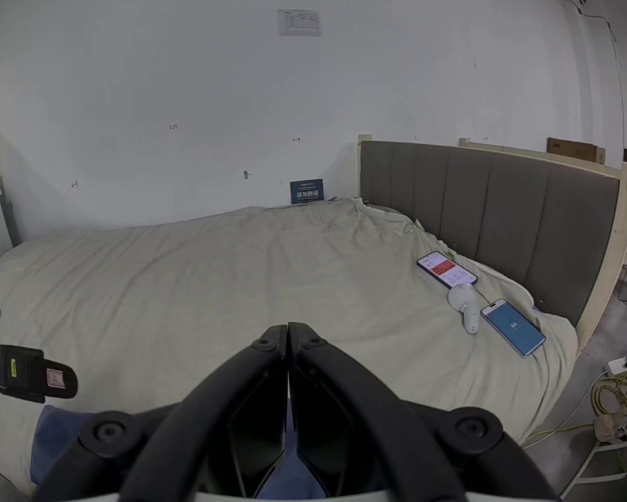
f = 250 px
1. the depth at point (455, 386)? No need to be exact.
About 33 cm from the camera.
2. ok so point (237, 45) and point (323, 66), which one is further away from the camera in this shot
That would be point (323, 66).
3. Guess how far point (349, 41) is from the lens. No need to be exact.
103 cm or so.
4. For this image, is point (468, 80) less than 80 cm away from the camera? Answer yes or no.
no
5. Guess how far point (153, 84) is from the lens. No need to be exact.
The depth is 87 cm.
